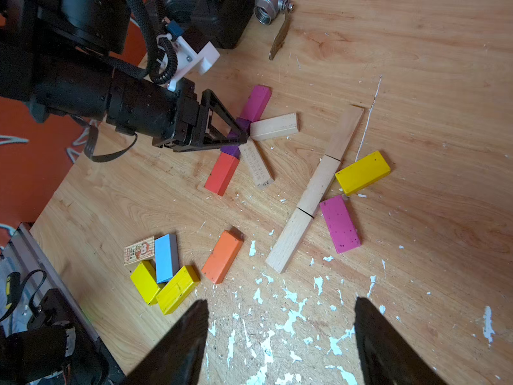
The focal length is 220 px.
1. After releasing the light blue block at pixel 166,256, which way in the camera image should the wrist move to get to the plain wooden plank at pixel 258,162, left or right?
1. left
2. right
2
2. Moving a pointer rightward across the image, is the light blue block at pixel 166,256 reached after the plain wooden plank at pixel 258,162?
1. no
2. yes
1
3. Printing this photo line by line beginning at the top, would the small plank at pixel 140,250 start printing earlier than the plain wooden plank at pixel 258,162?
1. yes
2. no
2
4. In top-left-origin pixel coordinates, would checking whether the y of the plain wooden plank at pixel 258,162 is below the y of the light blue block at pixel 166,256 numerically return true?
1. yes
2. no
1
